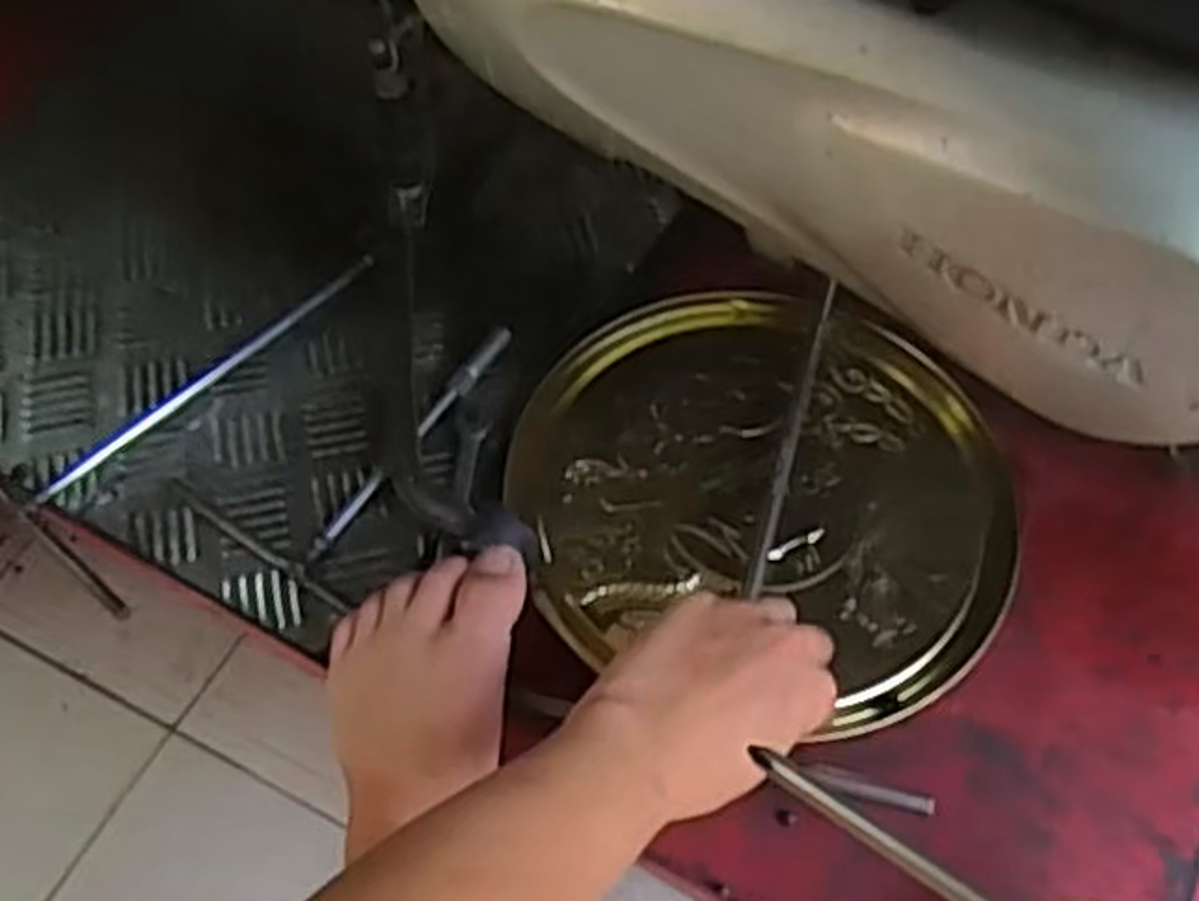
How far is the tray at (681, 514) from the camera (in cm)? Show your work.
Edges: (508, 508), (1018, 508)
Real span ≈ 27.1 cm
Span in pixels = 1018 - 508 = 510 px
Focal length ≈ 1200 px
Depth = focal length × real span / span in pixels = 1200 × 27.1 / 510 = 63.8 cm
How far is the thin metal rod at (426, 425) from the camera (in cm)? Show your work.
Edges: (509, 328), (305, 559)
Real span ≈ 16.7 cm
Span in pixels = √((509 - 305)² + (559 - 328)²) = 308 px
Depth = focal length × real span / span in pixels = 1200 × 16.7 / 308 = 65.1 cm
